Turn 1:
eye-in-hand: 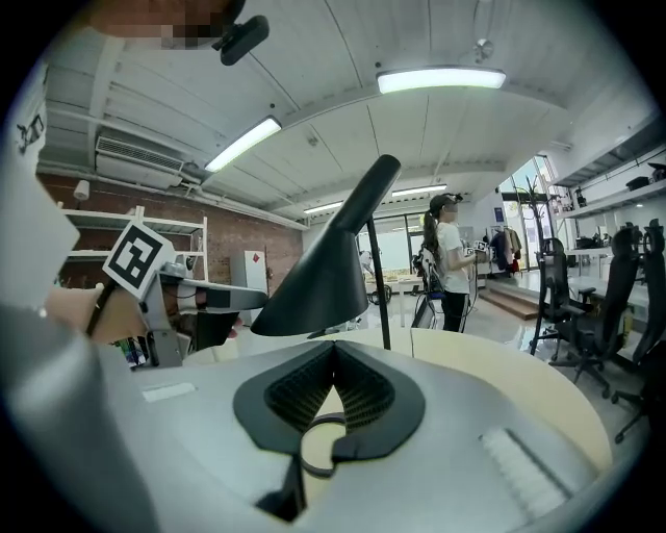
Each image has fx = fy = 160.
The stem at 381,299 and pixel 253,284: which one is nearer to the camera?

stem at 381,299

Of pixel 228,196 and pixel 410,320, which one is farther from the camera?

pixel 228,196

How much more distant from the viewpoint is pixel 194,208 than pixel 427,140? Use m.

0.38

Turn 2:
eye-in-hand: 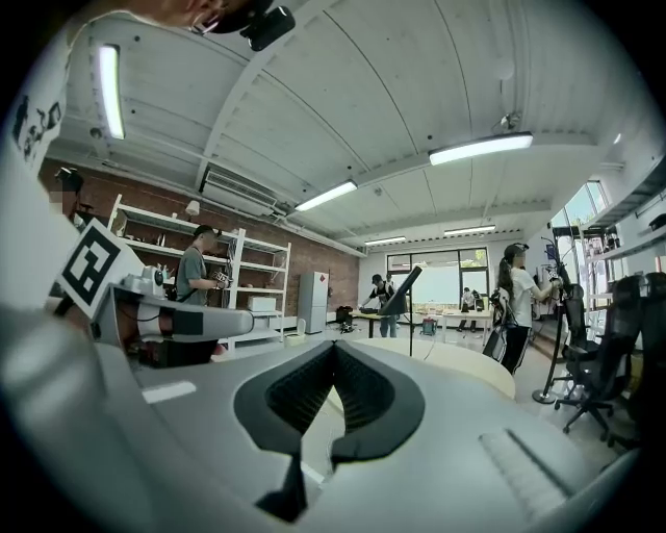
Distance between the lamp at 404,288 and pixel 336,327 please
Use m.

3.41

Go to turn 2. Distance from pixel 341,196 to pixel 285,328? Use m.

2.85

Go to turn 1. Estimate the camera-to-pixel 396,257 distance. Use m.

4.32

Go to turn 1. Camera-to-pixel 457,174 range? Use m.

2.14

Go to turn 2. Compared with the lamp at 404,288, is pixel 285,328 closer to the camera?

nope

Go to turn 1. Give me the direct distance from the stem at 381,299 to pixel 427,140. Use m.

2.56

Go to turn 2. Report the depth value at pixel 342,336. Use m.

3.08

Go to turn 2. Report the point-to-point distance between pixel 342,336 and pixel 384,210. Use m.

2.69

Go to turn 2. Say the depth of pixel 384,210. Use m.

2.96

